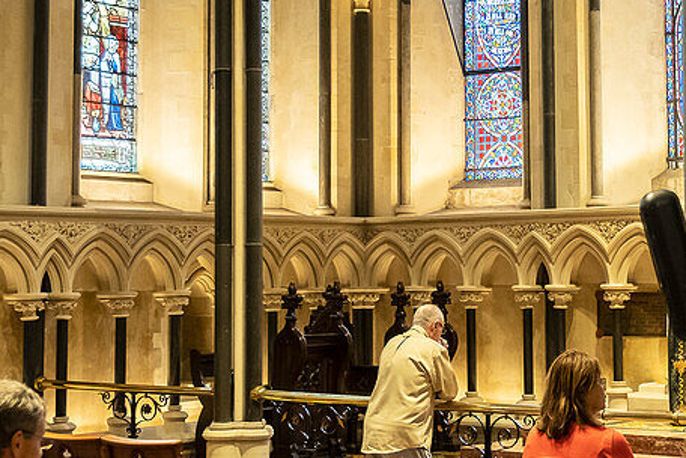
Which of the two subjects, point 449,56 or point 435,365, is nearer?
point 435,365

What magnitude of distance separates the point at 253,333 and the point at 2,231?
434 cm

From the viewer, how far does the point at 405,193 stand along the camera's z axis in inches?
691

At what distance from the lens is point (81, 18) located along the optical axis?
15602mm

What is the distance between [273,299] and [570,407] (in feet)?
35.6

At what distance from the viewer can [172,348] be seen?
51.9ft

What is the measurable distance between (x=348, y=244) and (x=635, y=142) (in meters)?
3.72

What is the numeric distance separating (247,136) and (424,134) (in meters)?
6.90

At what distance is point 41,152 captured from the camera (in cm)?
1482

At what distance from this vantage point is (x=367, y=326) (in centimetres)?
1759

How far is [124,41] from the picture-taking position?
53.5 feet

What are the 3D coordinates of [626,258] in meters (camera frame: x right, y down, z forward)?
(3.14, 0.33, 15.49)

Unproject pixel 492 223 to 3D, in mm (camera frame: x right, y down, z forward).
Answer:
(1738, -58, 16385)

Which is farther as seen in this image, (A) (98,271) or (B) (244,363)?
(A) (98,271)

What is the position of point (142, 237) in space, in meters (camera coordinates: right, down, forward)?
(-2.11, 0.08, 15.37)

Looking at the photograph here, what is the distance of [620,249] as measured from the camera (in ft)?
50.7

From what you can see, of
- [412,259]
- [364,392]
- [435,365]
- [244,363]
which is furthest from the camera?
[412,259]

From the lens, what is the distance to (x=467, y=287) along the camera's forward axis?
655 inches

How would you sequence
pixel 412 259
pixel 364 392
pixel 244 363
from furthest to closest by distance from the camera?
pixel 412 259 > pixel 364 392 > pixel 244 363

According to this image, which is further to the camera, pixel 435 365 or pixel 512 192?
pixel 512 192

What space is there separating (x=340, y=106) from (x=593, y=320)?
412 cm

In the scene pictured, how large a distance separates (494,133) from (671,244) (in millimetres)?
13471

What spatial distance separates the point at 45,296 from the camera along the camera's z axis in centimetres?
1464
